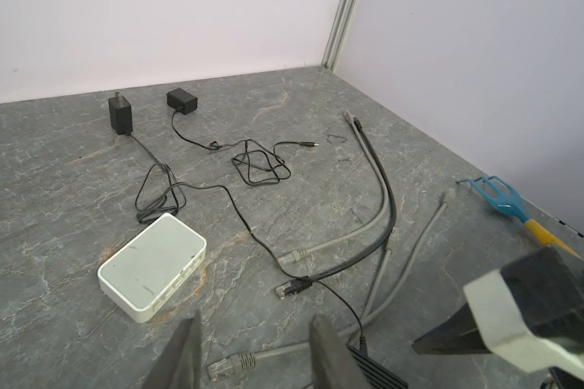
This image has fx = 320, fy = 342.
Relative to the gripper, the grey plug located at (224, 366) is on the left.
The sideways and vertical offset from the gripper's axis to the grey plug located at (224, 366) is 2.0 centimeters left and 20.3 centimeters down.
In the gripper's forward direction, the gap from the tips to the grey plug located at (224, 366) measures 11.8 centimeters.
